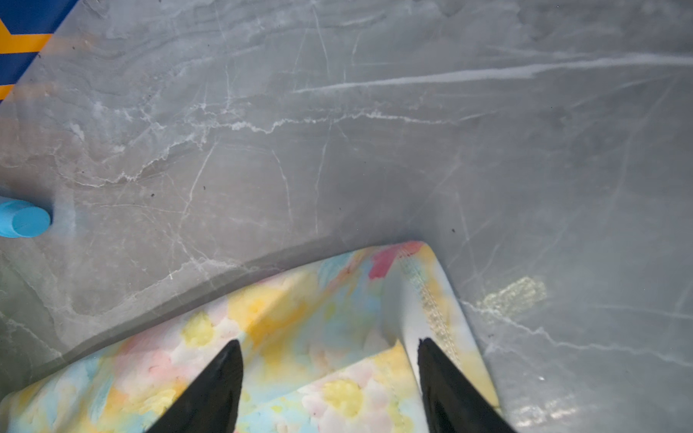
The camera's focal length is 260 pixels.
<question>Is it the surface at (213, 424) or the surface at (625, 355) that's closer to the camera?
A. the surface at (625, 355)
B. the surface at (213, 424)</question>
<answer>B. the surface at (213, 424)</answer>
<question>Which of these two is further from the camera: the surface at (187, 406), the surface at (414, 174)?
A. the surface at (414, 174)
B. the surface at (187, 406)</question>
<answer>A. the surface at (414, 174)</answer>
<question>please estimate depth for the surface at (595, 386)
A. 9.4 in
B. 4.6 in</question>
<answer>B. 4.6 in</answer>
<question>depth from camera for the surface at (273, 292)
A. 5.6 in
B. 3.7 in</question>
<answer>A. 5.6 in</answer>
